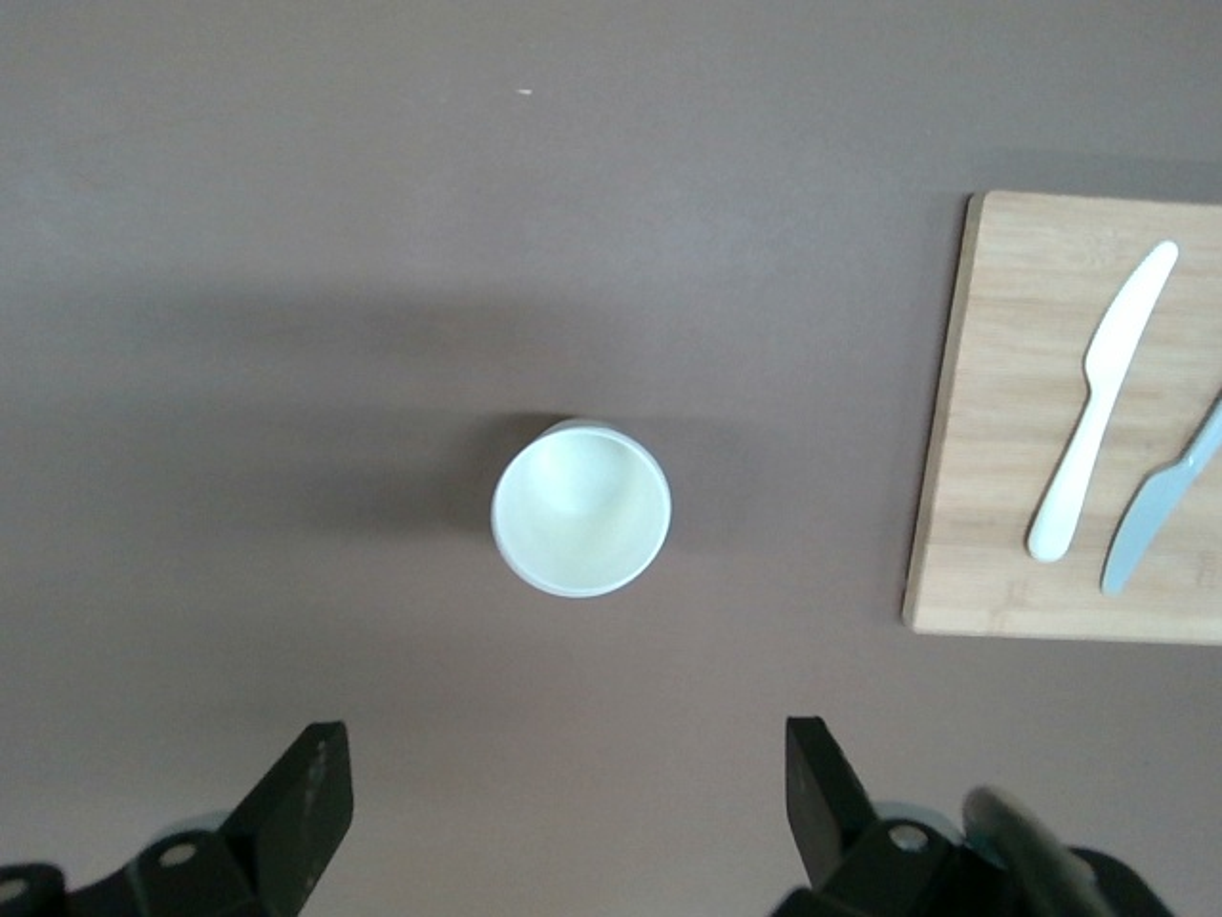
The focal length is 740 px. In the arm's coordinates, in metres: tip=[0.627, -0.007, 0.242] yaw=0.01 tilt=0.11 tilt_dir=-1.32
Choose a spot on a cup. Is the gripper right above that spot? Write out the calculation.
Cup: pixel (583, 495)
Going straight down, the gripper lands at: (579, 476)
Error right in the picture ≈ 0.002 m
Error up in the picture ≈ -0.011 m
Picture right, in the arm's axes = (cos(yaw), sin(yaw)) = (cos(0.01), sin(0.01)) = (1.000, 0.010)
Picture up, in the arm's axes = (-sin(yaw), cos(yaw)) = (-0.010, 1.000)
Move = error right × picture right + error up × picture up = 0.002 × (1.000, 0.010) + (-0.011) × (-0.010, 1.000) = (0.002, -0.011) m
Target = tip + move = (0.627, -0.007) + (0.002, -0.011) = (0.629, -0.018) m
Distance to move = √(0.002² + (-0.011)²) = 0.011 m
Lined up (within 0.02 m)? 0.011 < 0.02, so yes
